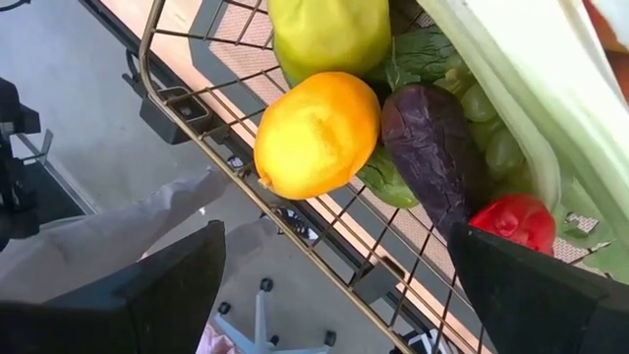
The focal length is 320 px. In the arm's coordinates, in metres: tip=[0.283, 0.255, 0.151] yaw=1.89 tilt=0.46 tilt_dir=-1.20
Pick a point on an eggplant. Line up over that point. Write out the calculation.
Eggplant: pixel (437, 158)
Where the gripper would land: (398, 163)
Error right in the image ~ 0.023 m
Error up in the image ~ 0.015 m
Image right, in the arm's axes = (cos(yaw), sin(yaw)) = (cos(1.89), sin(1.89)) = (-0.314, 0.949)
Image up, in the arm's axes = (-sin(yaw), cos(yaw)) = (-0.949, -0.314)
Move = error right * image right + error up * image up = 0.023 * (-0.314, 0.949) + 0.015 * (-0.949, -0.314) = (-0.021, 0.017) m
Goal = tip + move = (0.283, 0.255) + (-0.021, 0.017) = (0.262, 0.272) m
Distance to move = sqrt((-0.021)**2 + 0.017**2) = 0.027 m
Lined up already (within 0.02 m)? 0.027 >= 0.02, so no
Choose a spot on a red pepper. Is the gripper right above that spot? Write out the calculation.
Red pepper: pixel (516, 217)
Where the gripper would land: (398, 163)
Error right in the image ~ 0.056 m
Error up in the image ~ -0.003 m
Image right, in the arm's axes = (cos(yaw), sin(yaw)) = (cos(1.89), sin(1.89)) = (-0.314, 0.949)
Image up, in the arm's axes = (-sin(yaw), cos(yaw)) = (-0.949, -0.314)
Move = error right * image right + error up * image up = 0.056 * (-0.314, 0.949) + (-0.003) * (-0.949, -0.314) = (-0.015, 0.054) m
Goal = tip + move = (0.283, 0.255) + (-0.015, 0.054) = (0.268, 0.309) m
Distance to move = sqrt((-0.015)**2 + 0.054**2) = 0.056 m
Lined up (within 0.02 m)? 0.056 >= 0.02, so no
